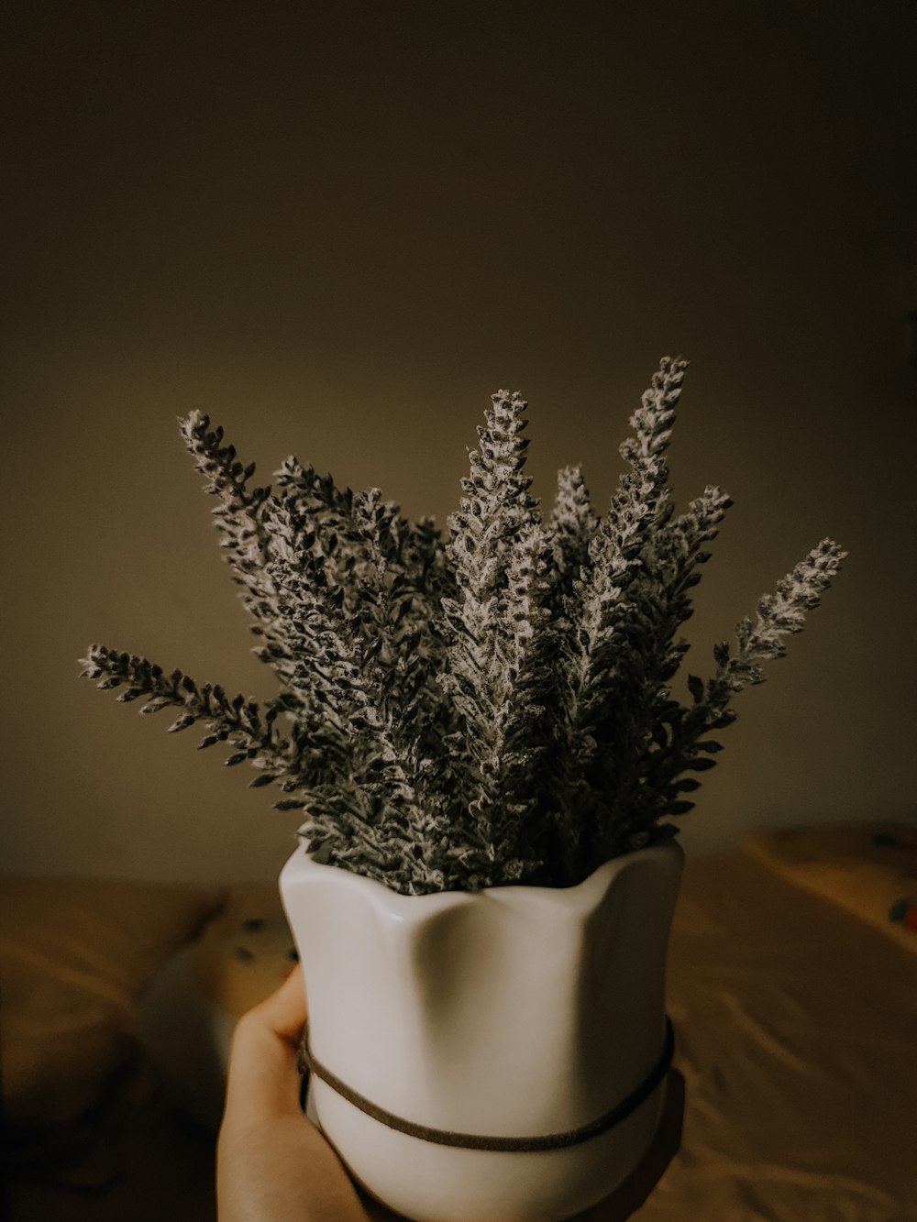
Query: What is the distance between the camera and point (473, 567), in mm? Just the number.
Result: 224
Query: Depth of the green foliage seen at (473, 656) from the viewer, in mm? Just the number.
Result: 229
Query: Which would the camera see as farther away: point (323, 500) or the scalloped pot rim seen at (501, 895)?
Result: point (323, 500)
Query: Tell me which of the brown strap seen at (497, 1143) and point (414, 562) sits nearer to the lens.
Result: brown strap seen at (497, 1143)
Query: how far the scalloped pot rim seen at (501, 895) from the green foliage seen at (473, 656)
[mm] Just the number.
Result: 53
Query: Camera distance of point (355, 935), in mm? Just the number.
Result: 227
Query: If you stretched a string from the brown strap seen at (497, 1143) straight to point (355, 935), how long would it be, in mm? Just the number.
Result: 58
